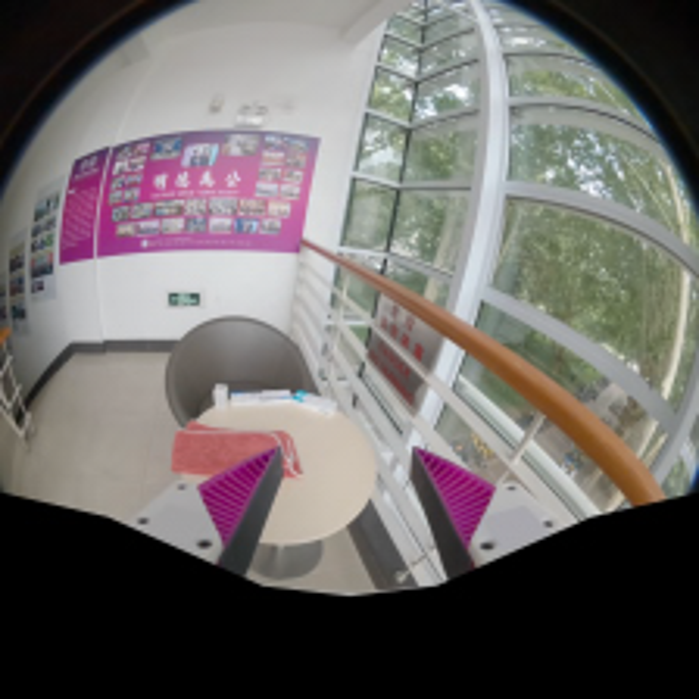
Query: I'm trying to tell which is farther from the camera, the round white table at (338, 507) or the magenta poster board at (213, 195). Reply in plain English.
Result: Comparing the round white table at (338, 507) with the magenta poster board at (213, 195), the object at greater depth is the magenta poster board.
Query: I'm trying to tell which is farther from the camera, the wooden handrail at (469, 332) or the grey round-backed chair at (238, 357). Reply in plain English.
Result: Comparing the wooden handrail at (469, 332) with the grey round-backed chair at (238, 357), the object at greater depth is the grey round-backed chair.
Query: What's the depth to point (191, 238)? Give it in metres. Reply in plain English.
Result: The distance from the camera to point (191, 238) is 2.049 metres.
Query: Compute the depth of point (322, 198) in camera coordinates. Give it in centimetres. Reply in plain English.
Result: Along the camera's viewing axis, point (322, 198) is 231.4 centimetres out.
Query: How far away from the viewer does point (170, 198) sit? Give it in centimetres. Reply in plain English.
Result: The estimated depth of point (170, 198) from the camera is 176.1 centimetres.
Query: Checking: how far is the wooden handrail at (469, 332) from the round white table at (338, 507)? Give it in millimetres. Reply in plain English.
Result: Taking depth into account, the wooden handrail at (469, 332) and the round white table at (338, 507) are 552 millimetres apart.
